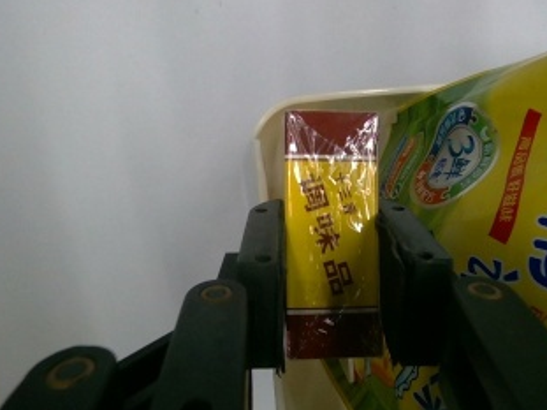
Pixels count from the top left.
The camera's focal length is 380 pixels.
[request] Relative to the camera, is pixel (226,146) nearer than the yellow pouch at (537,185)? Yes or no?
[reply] no
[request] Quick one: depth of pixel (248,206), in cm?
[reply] 22.6 cm
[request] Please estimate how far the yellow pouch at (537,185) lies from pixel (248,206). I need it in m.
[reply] 0.154 m
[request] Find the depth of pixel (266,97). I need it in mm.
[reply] 219 mm
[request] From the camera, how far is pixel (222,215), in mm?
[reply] 224 mm
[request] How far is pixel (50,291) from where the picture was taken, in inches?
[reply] 8.5 in
